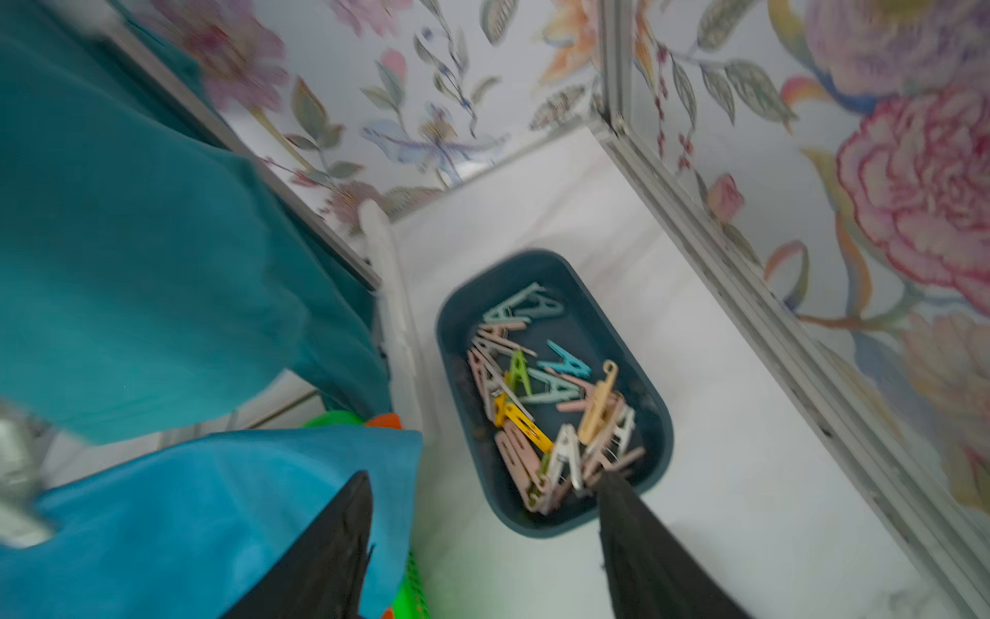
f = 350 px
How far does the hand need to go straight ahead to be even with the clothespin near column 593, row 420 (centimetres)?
18.3 centimetres.
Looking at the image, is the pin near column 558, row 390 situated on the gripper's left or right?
Pretty sure it's right.
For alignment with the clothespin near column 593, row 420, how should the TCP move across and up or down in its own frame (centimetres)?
The gripper should go 10.2 centimetres to the right and 15.5 centimetres down.
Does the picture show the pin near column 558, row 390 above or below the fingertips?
In the picture, the pin near column 558, row 390 is above the fingertips.
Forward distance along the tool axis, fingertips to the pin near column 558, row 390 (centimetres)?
Roughly 22.4 centimetres.
